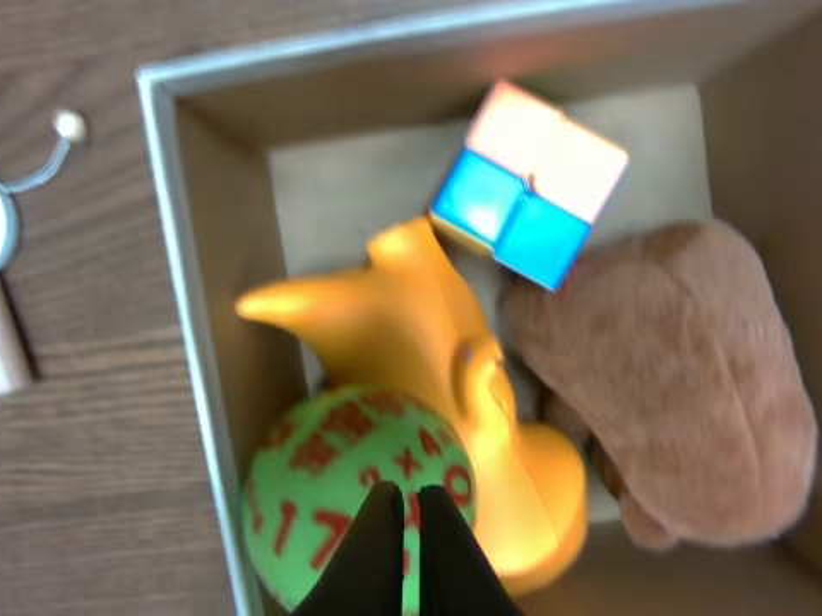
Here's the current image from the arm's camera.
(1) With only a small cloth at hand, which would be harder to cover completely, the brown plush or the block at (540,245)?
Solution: the brown plush
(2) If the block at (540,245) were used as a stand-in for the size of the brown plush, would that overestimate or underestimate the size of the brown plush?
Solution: underestimate
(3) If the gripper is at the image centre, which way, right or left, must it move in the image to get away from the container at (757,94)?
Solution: left
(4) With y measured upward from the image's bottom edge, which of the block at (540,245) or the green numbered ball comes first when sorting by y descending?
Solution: the block
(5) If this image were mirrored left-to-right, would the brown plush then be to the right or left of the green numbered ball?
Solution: left
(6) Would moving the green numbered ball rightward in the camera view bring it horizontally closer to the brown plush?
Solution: yes
